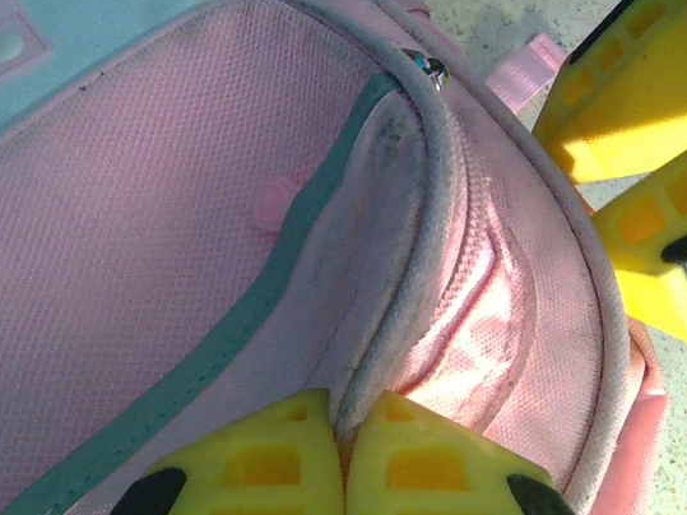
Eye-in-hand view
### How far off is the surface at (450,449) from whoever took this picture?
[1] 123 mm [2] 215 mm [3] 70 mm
3

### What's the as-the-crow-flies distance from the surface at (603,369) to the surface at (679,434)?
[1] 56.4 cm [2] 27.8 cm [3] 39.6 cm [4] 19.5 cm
4

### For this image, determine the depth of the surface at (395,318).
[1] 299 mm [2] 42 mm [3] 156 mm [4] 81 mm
4

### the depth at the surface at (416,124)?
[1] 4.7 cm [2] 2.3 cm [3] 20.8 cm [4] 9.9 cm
4

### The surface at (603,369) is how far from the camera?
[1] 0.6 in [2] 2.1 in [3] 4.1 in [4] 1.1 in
3

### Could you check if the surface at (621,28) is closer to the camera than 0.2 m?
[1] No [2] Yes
2

